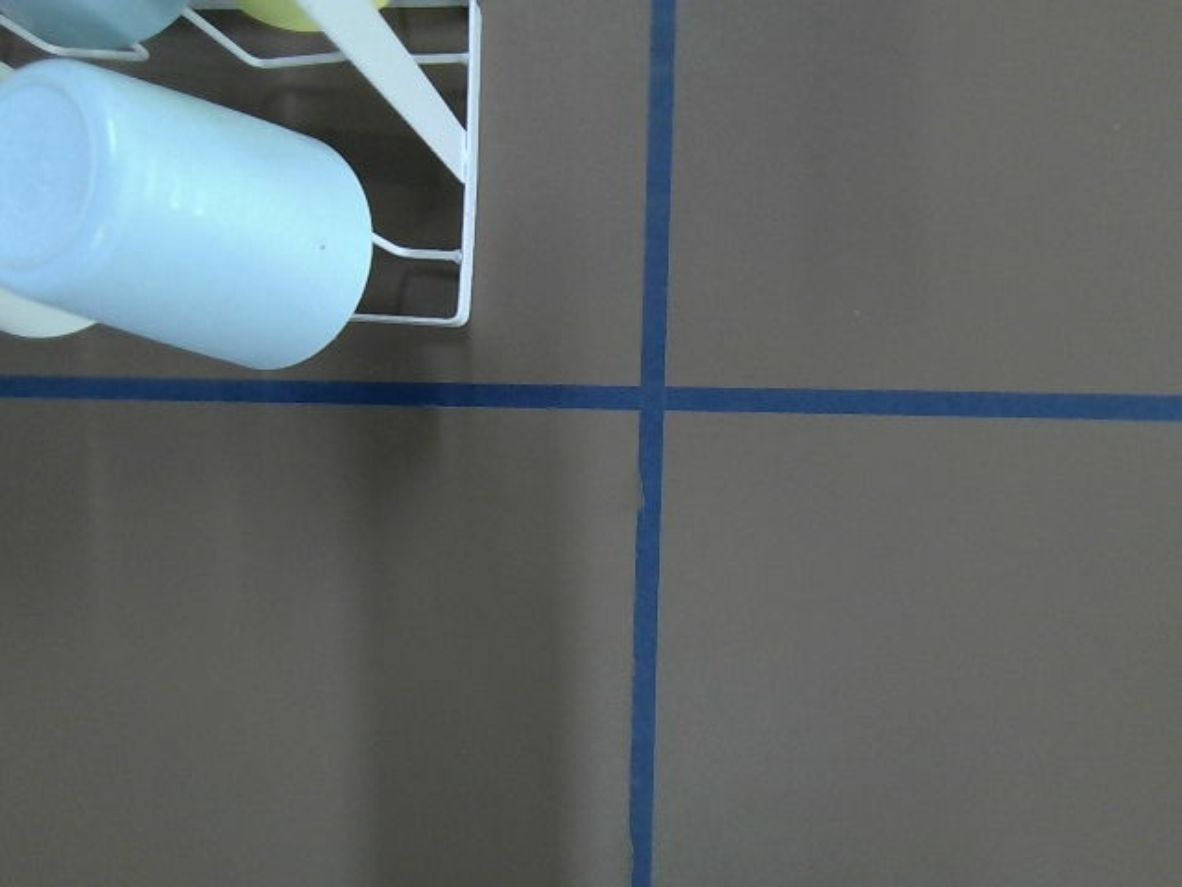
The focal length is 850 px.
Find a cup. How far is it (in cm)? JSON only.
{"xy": [178, 220], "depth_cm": 20.3}
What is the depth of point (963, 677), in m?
0.34
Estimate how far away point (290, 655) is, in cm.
36.1
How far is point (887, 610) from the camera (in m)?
0.34
